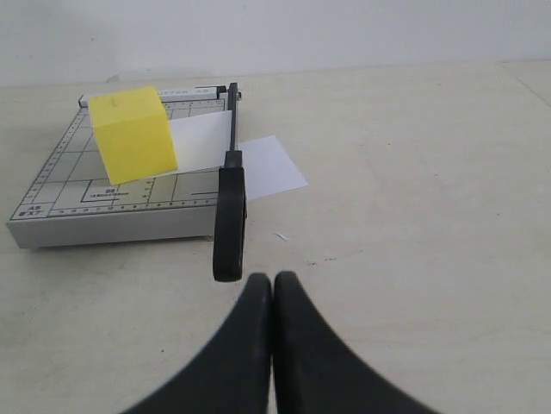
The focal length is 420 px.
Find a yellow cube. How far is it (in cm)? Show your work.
Pixel: (129, 120)
Endpoints: (122, 91), (142, 178)
Span in the image = sqrt((142 - 122)^2 + (178 - 91)^2) = 89 px
Real span: about 8.2 cm
Depth = focal length * real span / span in the image = 420 * 8.2 / 89 = 38.7 cm
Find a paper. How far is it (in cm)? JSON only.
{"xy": [270, 172], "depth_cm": 45.5}
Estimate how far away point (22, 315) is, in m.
0.32
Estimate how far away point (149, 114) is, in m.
0.36
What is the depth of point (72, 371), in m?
0.28
